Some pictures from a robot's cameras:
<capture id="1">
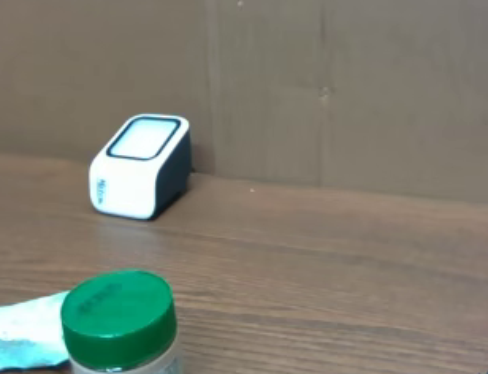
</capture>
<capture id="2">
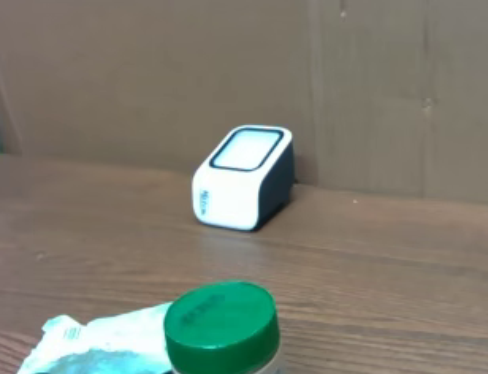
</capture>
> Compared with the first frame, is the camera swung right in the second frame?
no
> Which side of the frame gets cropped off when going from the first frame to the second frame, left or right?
right
